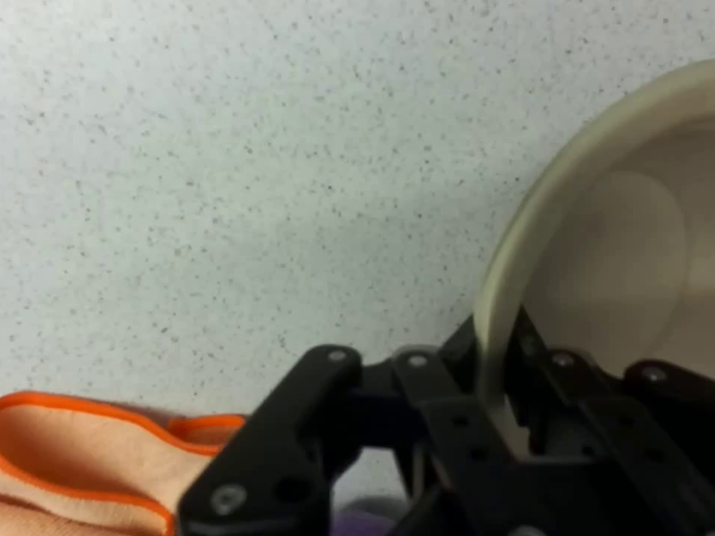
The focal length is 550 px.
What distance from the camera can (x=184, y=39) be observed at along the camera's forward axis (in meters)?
0.197

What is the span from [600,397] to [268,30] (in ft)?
0.533

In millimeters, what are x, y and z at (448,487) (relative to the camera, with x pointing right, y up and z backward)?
(15, -35, -86)

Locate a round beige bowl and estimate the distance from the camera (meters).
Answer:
(658, 239), 0.189 meters

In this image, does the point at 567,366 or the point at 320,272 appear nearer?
the point at 567,366

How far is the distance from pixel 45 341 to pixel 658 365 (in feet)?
0.769

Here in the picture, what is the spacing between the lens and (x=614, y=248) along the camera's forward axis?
18.8cm

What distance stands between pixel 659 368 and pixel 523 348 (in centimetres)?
3.0

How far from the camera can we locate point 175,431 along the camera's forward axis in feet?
0.814

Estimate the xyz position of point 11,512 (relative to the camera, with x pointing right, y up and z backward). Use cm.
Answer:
(-14.8, -10.5, -24.1)

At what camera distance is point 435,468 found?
9.6 centimetres

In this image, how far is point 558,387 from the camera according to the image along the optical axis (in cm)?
11.3

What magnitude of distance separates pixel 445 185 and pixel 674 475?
0.145 meters

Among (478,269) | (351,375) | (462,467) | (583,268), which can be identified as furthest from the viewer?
(478,269)

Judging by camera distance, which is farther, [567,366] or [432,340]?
[432,340]

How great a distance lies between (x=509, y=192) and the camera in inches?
8.23

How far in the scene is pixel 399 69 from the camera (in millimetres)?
197

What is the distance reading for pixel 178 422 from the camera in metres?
0.249
